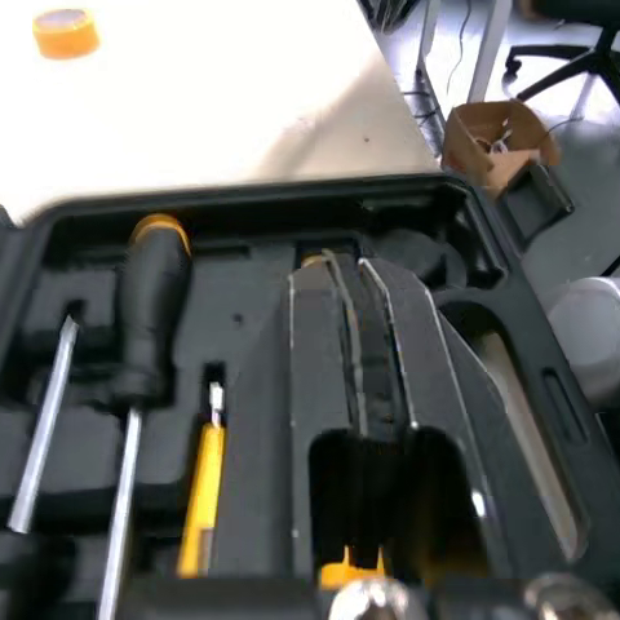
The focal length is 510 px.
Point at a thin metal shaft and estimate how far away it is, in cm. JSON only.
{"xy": [18, 523], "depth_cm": 13.4}
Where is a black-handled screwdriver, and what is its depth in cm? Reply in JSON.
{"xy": [156, 270], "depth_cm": 18.2}
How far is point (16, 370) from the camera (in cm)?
16.4
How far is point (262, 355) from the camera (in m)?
0.067
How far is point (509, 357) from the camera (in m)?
0.164
